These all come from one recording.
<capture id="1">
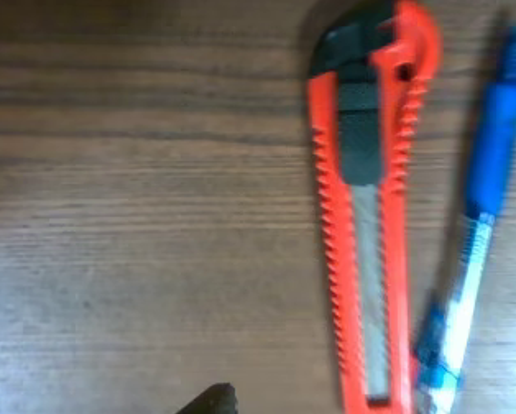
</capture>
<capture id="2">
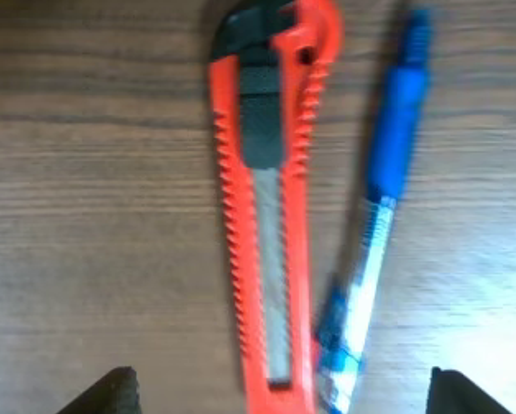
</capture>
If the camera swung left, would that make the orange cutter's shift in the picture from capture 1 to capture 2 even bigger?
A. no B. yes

A. no

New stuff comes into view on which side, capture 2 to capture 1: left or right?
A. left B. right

A. left

